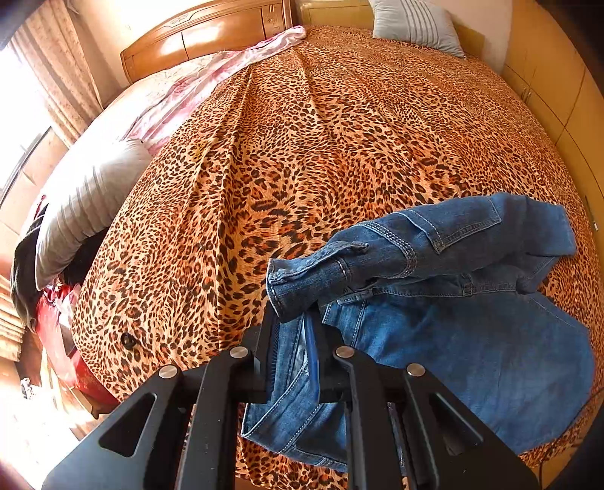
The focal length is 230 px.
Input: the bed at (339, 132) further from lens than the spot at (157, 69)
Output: No
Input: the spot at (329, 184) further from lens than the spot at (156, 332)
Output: Yes
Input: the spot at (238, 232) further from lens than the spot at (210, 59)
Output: No
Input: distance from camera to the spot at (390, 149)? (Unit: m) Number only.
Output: 0.335
